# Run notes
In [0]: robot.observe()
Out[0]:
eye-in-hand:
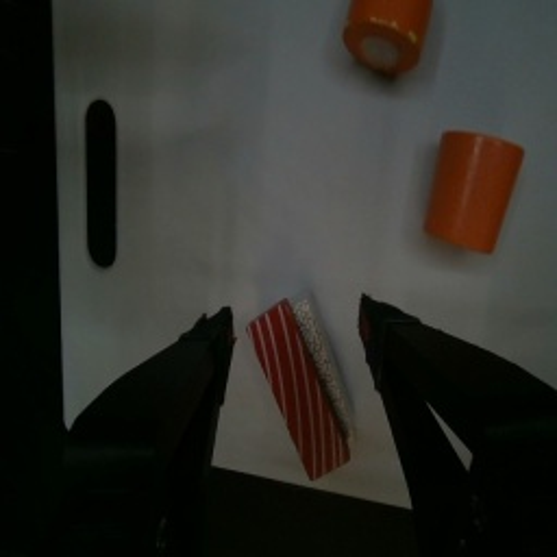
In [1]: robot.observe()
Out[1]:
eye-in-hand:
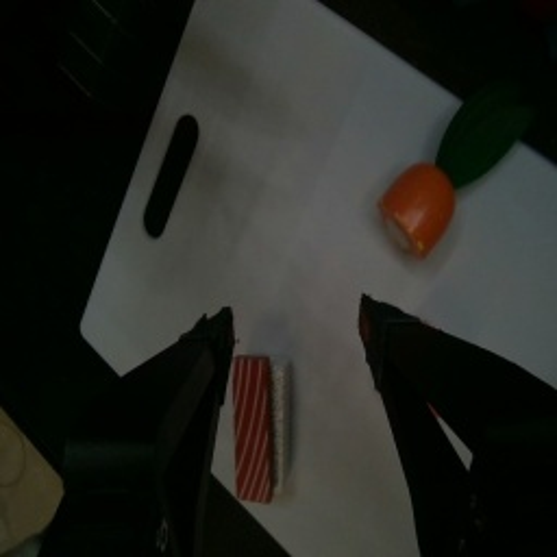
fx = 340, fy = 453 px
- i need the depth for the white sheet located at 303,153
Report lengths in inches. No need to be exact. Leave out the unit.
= 10
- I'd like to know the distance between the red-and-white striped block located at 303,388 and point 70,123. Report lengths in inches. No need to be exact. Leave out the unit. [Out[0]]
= 8
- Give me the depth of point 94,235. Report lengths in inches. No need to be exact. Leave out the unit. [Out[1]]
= 12
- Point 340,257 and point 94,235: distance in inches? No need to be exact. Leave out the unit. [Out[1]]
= 9
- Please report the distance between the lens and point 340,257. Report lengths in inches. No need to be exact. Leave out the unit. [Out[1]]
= 10
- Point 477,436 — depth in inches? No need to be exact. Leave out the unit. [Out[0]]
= 3
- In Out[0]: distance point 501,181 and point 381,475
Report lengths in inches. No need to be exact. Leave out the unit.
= 6
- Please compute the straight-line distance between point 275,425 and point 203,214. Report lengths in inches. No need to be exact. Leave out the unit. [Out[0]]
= 5
